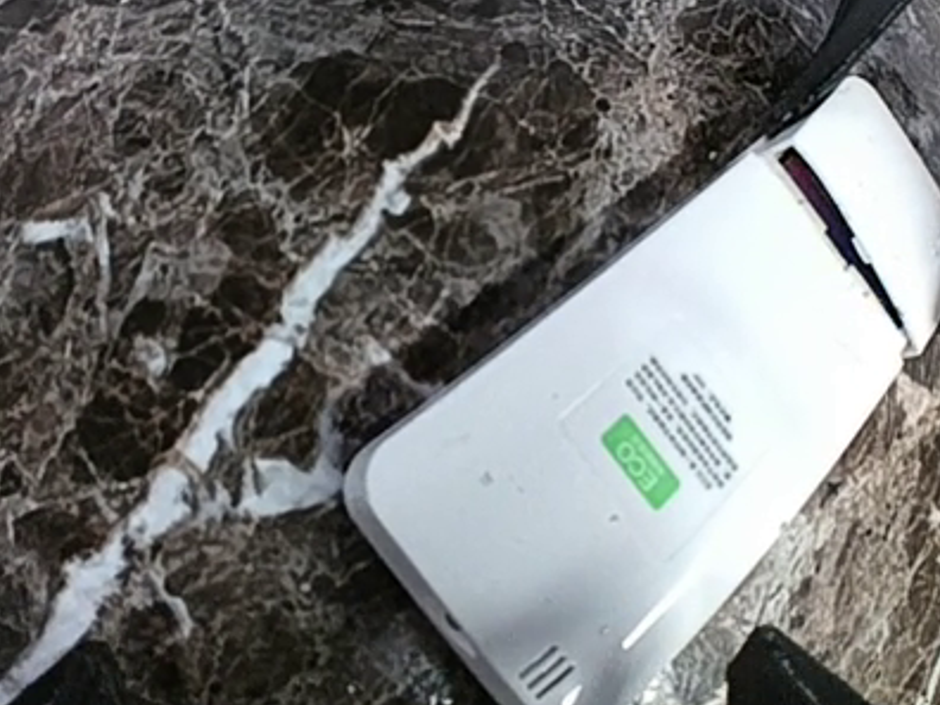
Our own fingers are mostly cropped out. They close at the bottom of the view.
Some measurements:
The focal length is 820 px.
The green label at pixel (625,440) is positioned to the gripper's right.
